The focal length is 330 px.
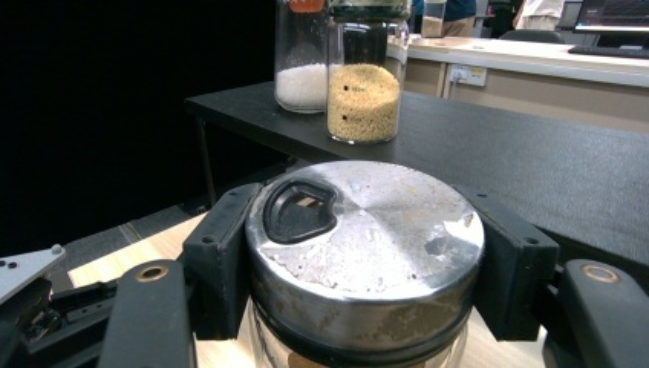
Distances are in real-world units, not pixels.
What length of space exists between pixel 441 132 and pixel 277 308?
24.1cm

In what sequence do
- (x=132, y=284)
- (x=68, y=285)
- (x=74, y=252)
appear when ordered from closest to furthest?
(x=132, y=284), (x=68, y=285), (x=74, y=252)

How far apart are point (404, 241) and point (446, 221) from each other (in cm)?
1.3

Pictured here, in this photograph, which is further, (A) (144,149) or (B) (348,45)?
(A) (144,149)

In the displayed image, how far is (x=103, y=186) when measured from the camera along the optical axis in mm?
1193

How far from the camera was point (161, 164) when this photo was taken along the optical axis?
1.297 m

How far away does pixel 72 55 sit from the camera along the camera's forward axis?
993 mm

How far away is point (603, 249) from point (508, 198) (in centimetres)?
4.7

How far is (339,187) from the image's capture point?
91 millimetres

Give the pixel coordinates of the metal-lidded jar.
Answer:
[365, 230]

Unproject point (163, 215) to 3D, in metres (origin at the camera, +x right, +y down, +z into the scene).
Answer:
(-0.725, 0.140, 1.493)

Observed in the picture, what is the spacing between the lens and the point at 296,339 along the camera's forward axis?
7.0 cm

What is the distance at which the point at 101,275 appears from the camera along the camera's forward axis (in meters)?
0.433

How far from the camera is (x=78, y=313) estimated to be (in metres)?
0.260

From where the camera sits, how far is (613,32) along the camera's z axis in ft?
4.760

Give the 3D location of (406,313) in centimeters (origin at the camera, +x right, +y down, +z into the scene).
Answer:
(1.6, 2.5, 6.3)

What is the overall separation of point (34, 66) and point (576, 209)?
50.55 inches

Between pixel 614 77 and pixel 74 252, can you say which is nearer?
pixel 614 77
